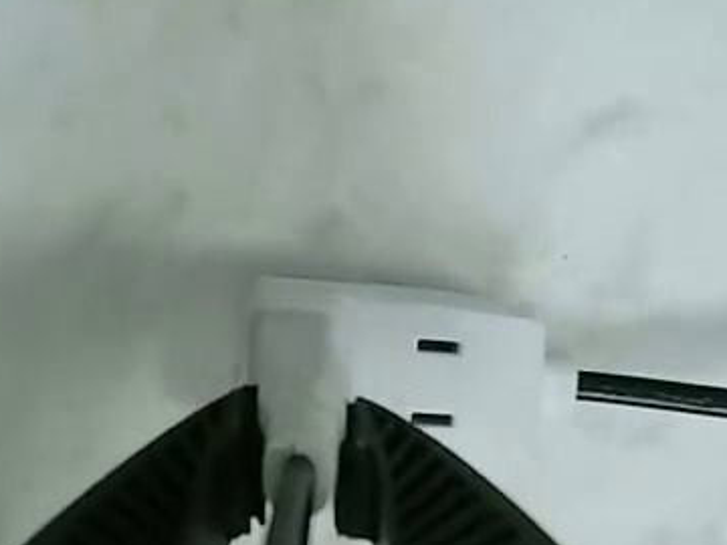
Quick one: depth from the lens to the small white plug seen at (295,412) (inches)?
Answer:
5.2 in
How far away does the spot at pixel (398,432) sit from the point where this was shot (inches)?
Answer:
5.0 in
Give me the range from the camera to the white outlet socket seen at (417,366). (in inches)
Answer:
6.1 in
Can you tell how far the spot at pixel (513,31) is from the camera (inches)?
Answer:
7.3 in
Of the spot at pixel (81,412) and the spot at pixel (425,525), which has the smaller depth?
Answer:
The spot at pixel (425,525)
